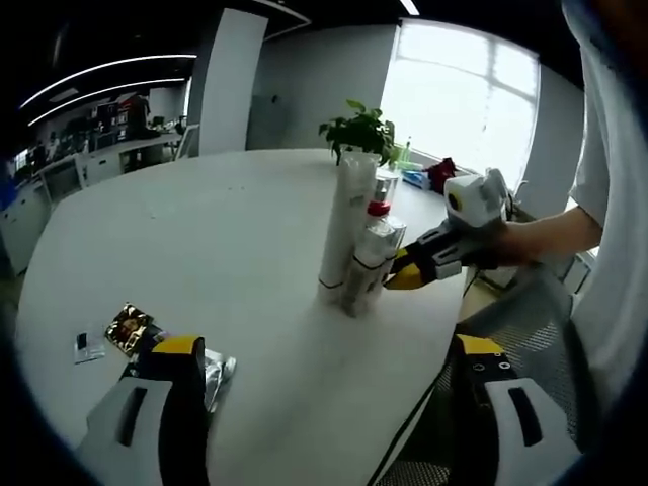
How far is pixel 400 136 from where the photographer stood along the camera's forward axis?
2.181m

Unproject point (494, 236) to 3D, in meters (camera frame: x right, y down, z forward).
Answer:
(0.206, -0.008, 0.207)

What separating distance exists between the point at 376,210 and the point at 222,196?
43.6 centimetres

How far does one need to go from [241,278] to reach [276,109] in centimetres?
333.9

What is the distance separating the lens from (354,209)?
208 mm

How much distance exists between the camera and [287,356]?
0.652 ft

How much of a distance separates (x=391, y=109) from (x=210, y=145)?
7.531ft

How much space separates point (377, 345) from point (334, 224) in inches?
5.91

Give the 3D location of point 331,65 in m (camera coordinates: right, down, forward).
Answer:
(0.041, -2.367, 2.134)

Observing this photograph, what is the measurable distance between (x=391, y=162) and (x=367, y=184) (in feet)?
3.110

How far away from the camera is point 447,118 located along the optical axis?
1.777 metres

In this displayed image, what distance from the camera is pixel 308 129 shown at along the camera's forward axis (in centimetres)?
269.0

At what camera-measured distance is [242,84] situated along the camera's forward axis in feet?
6.872

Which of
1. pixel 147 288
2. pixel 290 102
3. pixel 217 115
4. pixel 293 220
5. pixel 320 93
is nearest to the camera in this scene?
pixel 147 288

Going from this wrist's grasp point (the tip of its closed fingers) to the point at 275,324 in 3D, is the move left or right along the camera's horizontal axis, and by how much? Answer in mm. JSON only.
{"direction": "left", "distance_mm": 58}

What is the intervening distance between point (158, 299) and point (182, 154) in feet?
5.874

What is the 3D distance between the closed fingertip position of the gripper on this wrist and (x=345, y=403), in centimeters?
11.2

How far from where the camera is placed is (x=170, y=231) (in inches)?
13.28

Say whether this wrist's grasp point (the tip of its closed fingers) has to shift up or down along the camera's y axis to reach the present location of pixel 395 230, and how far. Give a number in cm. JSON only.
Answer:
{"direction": "up", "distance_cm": 6.4}

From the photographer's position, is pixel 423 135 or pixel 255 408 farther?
pixel 423 135

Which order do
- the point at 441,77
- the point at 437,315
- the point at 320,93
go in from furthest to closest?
1. the point at 320,93
2. the point at 441,77
3. the point at 437,315

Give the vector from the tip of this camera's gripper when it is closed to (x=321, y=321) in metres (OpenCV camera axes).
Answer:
(-0.006, 0.045, 0.123)

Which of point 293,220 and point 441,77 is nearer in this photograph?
point 293,220

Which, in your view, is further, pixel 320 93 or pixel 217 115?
pixel 320 93

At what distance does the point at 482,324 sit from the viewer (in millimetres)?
225

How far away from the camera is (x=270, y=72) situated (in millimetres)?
2583

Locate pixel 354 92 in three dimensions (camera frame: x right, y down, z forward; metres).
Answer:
(0.326, -1.858, 2.168)
